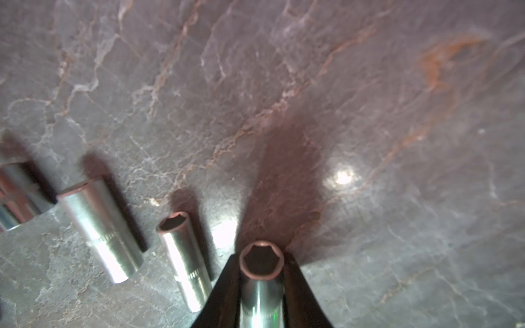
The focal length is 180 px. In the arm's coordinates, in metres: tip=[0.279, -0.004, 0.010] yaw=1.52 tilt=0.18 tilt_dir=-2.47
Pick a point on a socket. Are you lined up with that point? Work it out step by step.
Socket: at (261, 298)
Spot straight below the gripper: (260, 266)
Gap right in the image ≈ 0.003 m
Gap up in the image ≈ 0.004 m
Image right, in the arm's axes = (cos(yaw), sin(yaw)) = (cos(1.52), sin(1.52)) = (0.051, 0.999)
Image up, in the arm's axes = (-sin(yaw), cos(yaw)) = (-0.999, 0.051)
Move = gap right · image right + gap up · image up = 0.003 · (0.051, 0.999) + 0.004 · (-0.999, 0.051) = (-0.004, 0.003) m
New position = tip + move = (0.279, -0.004) + (-0.004, 0.003) = (0.275, -0.001) m
Distance to move = √((-0.004)² + 0.003²) = 0.005 m
Lined up (within 0.02 m)? 0.005 < 0.02, so yes
